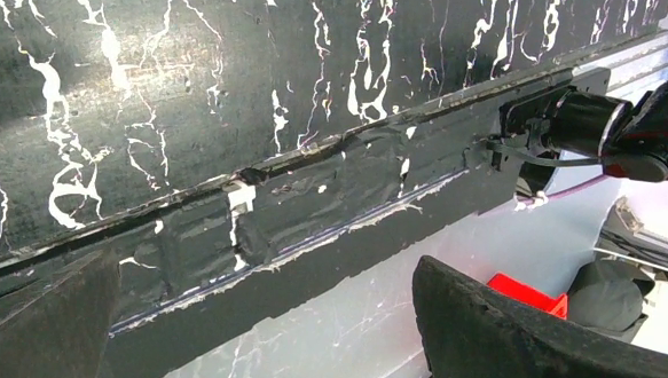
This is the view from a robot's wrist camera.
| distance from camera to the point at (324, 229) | 38.8 cm |
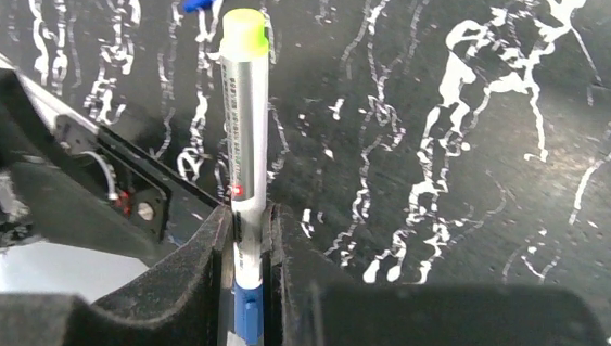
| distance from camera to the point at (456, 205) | 31.0 cm |
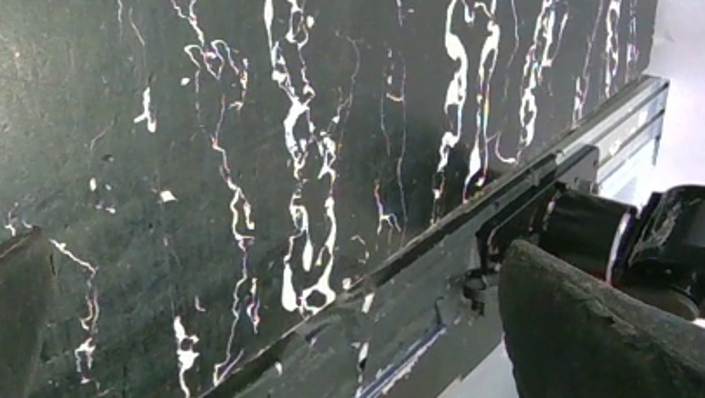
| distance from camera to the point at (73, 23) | 22.2 cm |
